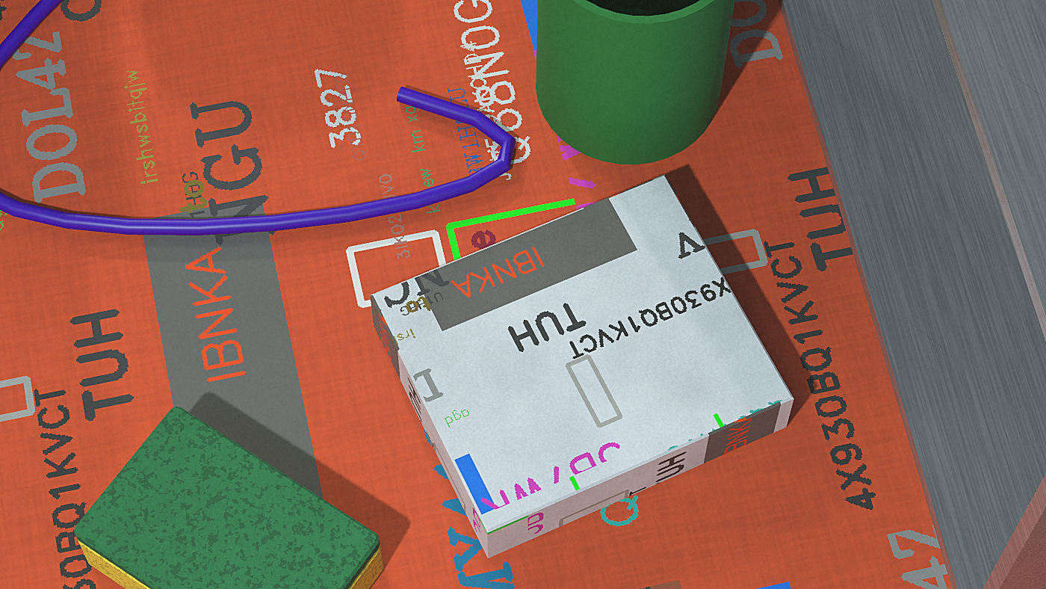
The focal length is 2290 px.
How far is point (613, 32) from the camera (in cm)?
77.2
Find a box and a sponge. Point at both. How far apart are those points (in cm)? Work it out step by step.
Box: at (579, 364), depth ≈ 78.2 cm
Sponge: at (220, 521), depth ≈ 75.1 cm
Gap in the image plane ≈ 12.9 cm
Depth gap = 78.2 - 75.1 = 3.1 cm
Straight-line distance = sqrt(gap in the image plane^2 + depth gap^2) = sqrt(12.9^2 + 3.1^2) = 13.3 cm
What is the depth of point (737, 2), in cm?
88.1
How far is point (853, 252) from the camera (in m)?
0.830
